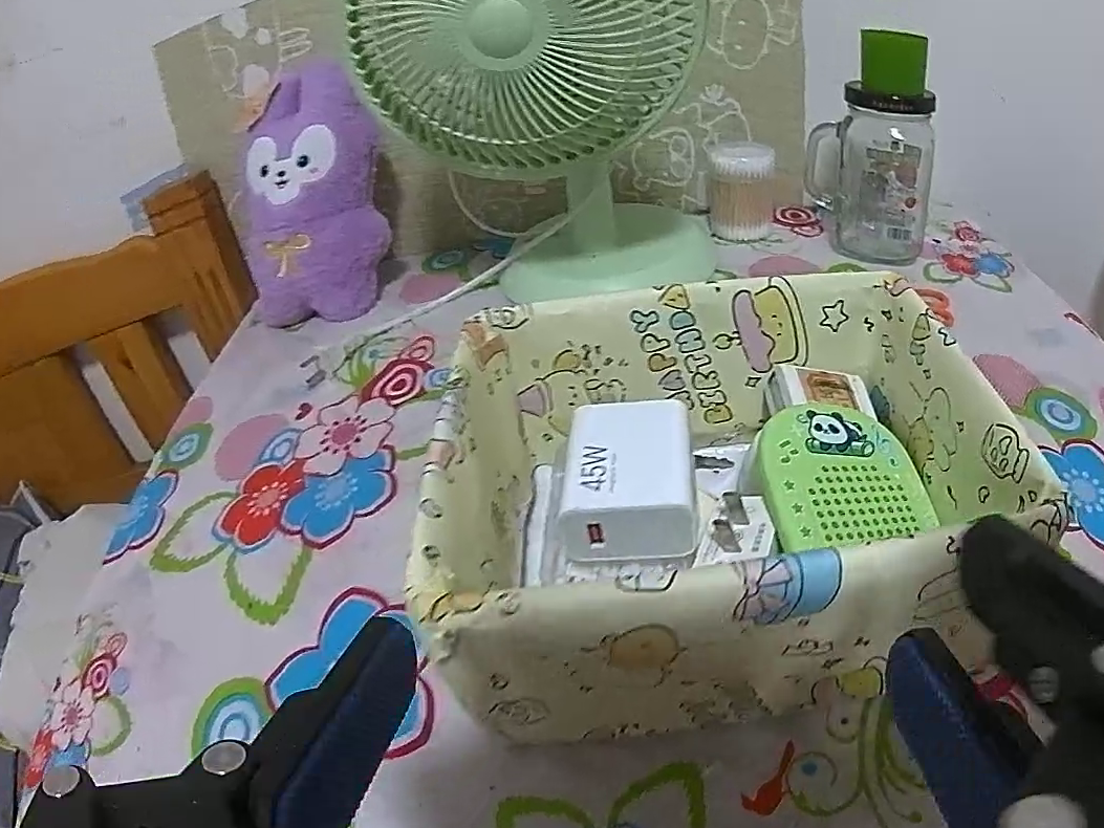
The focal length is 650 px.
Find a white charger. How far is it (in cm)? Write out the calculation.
Position in the image: (625, 486)
Edge pixels: (559, 487), (694, 479)
Span in the image = √((694 − 559)² + (487 − 479)²) = 135 px
Actual span ≈ 4.6 cm
Depth = focal length × actual span ÷ span in the image = 650 × 4.6 ÷ 135 = 22.1 cm
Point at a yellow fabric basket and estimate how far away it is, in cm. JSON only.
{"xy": [722, 535], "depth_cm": 22.7}
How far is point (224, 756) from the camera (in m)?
0.068
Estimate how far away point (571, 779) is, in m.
0.213
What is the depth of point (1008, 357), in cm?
38.1
